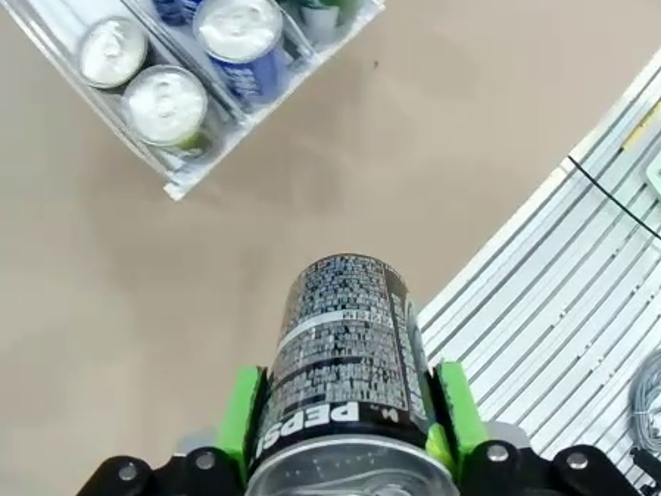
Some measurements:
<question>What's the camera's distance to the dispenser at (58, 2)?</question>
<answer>~419 mm</answer>
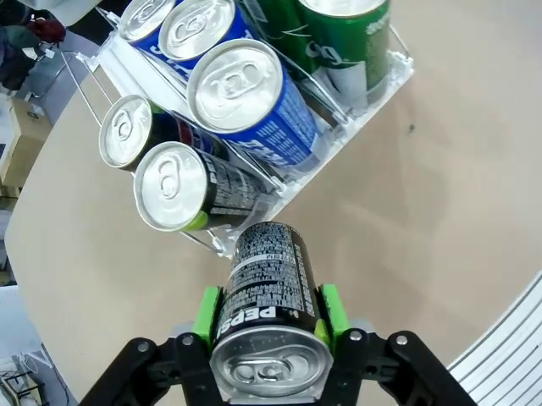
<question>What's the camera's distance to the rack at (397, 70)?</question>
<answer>~235 mm</answer>
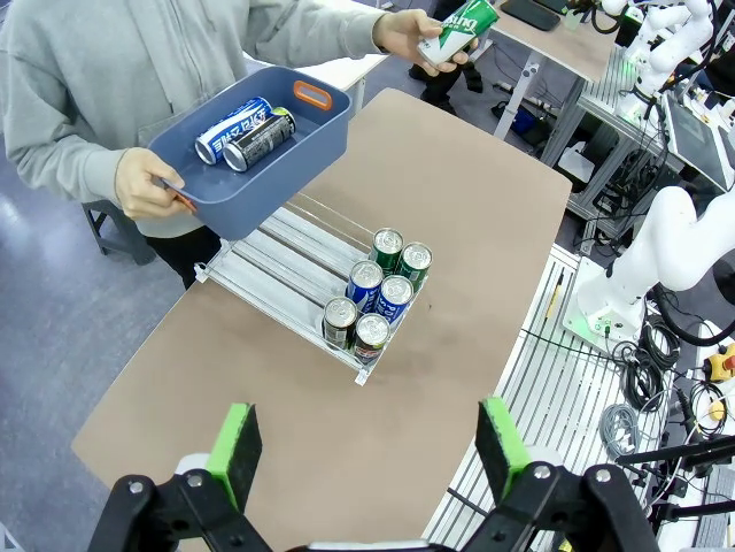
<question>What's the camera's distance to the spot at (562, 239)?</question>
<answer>~2096 mm</answer>
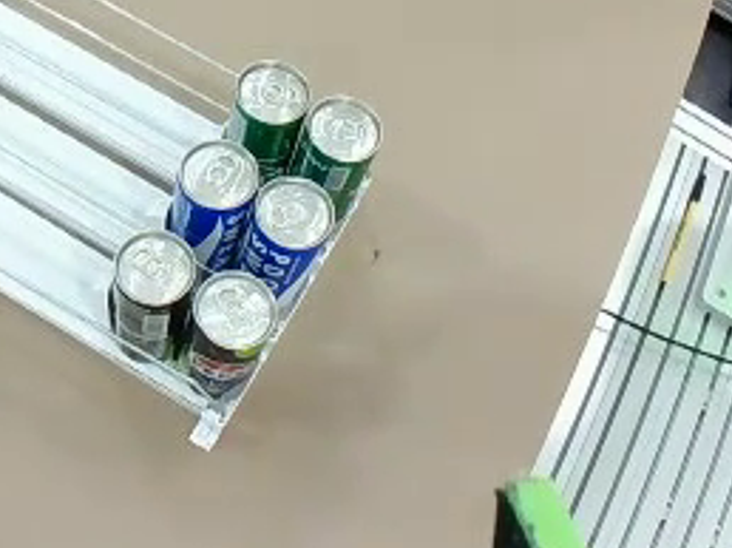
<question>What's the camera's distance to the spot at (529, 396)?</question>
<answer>~792 mm</answer>
